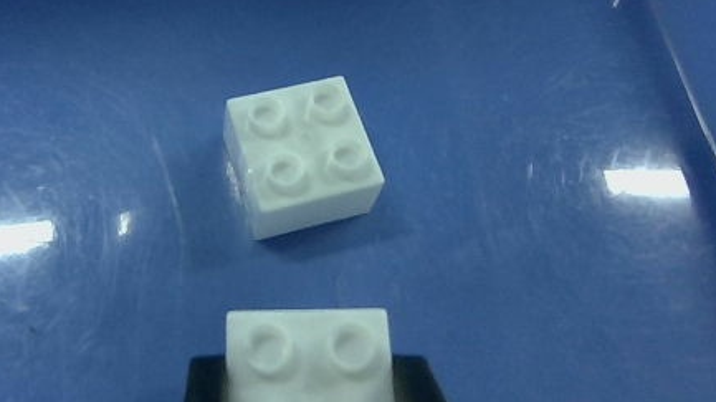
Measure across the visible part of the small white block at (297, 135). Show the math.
Actual span: about 3.5 cm
Endpoints: (286, 88), (319, 222)
Span in pixels = sqrt((319 - 286)^2 + (222 - 88)^2) = 138 px
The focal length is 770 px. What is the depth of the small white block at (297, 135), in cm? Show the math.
Depth = focal length * actual span / span in pixels = 770 * 3.5 / 138 = 19.5 cm
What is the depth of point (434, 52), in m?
0.230
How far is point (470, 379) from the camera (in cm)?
18.4
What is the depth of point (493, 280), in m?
0.197
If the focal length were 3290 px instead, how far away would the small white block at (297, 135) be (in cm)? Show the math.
Depth = focal length * actual span / span in pixels = 3290 * 3.5 / 138 = 83.4 cm
